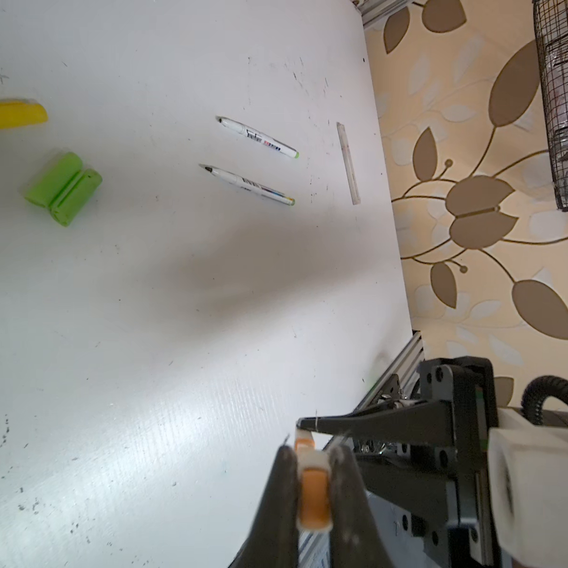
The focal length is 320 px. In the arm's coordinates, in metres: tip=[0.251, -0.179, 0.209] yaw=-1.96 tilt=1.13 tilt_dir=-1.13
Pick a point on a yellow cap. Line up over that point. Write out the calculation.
Yellow cap: pixel (3, 116)
Going straight down, the gripper lands at: (58, 419)
Gap right in the picture ≈ -0.061 m
Gap up in the picture ≈ 0.165 m
Picture right, in the arm's axes = (cos(yaw), sin(yaw)) = (cos(-1.96), sin(-1.96)) = (-0.379, -0.925)
Picture up, in the arm's axes = (-sin(yaw), cos(yaw)) = (0.925, -0.379)
Move = gap right × picture right + gap up × picture up = -0.061 × (-0.379, -0.925) + 0.165 × (0.925, -0.379) = (0.176, -0.006) m
New position = tip + move = (0.251, -0.179) + (0.176, -0.006) = (0.427, -0.185) m
Distance to move = √(0.176² + (-0.006)²) = 0.176 m
Already lined up (within 0.02 m)? 0.176 ≥ 0.02, so no
